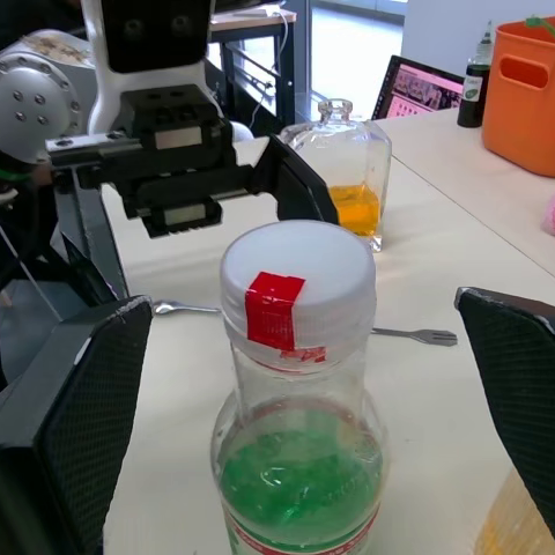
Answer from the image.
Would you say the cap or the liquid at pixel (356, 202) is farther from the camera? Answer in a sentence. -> In this photo, of the cap and the liquid at pixel (356, 202), the more distant one is the liquid.
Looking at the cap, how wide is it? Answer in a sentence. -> Edge to edge, the cap spans 1.2 inches.
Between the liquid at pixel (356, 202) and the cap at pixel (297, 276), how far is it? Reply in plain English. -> Straight-line distance, the cap at pixel (297, 276) to the liquid at pixel (356, 202): 13.2 inches.
